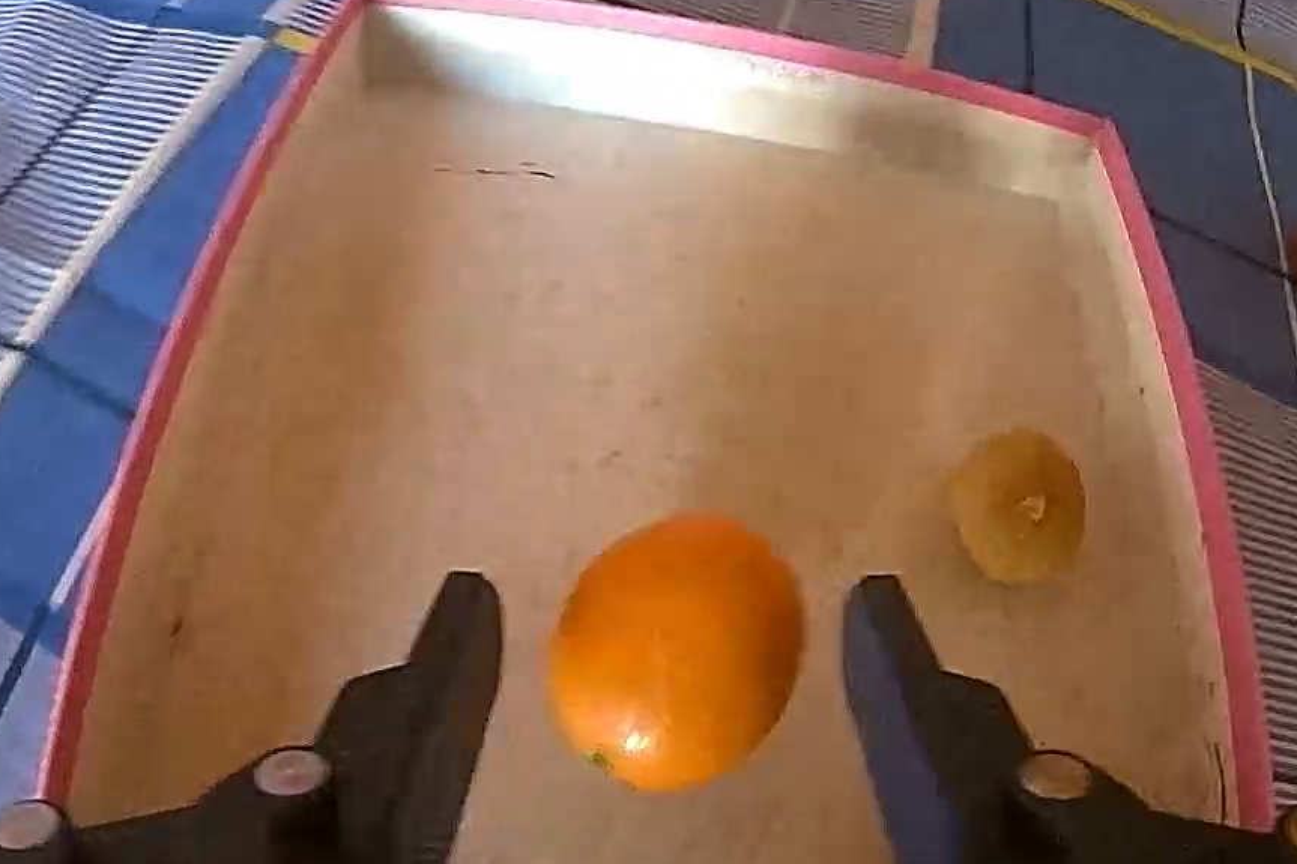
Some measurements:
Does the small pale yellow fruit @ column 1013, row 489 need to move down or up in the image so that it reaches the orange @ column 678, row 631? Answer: down
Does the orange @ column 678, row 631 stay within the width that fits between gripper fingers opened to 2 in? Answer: Yes.
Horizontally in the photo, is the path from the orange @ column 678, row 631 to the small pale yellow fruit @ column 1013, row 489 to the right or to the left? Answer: right
